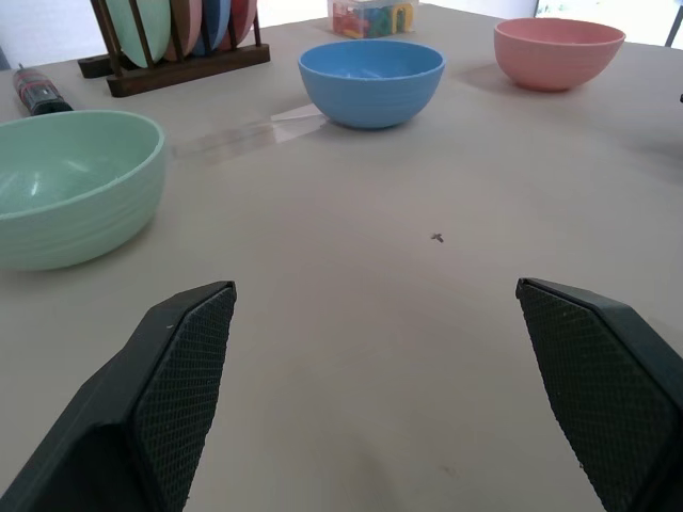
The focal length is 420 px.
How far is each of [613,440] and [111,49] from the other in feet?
1.906

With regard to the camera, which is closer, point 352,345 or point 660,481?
point 660,481

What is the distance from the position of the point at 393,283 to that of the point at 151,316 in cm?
16.5

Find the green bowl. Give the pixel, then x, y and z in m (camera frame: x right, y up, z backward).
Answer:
(65,187), at (-0.195, 0.051, -0.295)

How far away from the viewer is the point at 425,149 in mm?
357

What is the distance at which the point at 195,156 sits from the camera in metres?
0.365

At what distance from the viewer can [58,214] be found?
0.705ft

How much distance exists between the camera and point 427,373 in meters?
0.183

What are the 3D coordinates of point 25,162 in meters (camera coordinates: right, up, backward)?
(-0.217, 0.067, -0.286)

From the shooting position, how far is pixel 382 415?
0.553 ft

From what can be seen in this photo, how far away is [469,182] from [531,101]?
198 millimetres

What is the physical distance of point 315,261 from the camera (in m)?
0.246

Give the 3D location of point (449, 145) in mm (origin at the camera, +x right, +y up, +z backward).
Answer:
(93, 98, -362)

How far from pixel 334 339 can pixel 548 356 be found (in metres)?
0.122

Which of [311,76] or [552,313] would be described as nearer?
[552,313]

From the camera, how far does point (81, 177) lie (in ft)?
0.983

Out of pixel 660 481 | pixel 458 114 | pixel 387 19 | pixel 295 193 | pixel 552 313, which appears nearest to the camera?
pixel 660 481

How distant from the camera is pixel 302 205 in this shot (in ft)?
0.972
